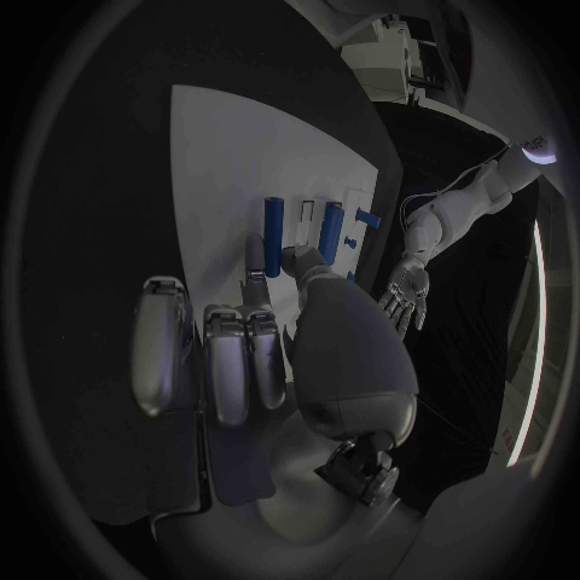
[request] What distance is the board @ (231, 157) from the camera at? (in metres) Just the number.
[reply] 0.101
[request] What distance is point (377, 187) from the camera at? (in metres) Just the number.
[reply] 0.335
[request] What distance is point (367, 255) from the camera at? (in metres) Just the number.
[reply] 0.460
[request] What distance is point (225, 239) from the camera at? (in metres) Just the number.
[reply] 0.124
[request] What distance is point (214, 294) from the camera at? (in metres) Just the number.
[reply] 0.134
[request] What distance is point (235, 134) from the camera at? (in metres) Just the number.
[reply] 0.095
